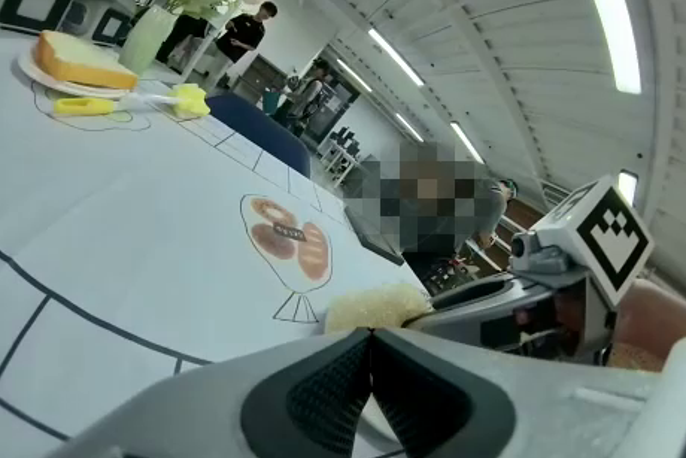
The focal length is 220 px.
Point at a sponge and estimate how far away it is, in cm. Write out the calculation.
Position in the image: (367, 308)
Endpoints: (327, 311), (429, 302)
Apparent size = √((429 − 327)² + (311 − 302)²) = 102 px
True size ≈ 8.0 cm
Distance from the camera = focal length × true size ÷ apparent size = 220 × 8.0 ÷ 102 = 17.3 cm
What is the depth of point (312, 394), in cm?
6.3
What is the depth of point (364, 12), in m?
2.923
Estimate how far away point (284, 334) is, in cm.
13.7
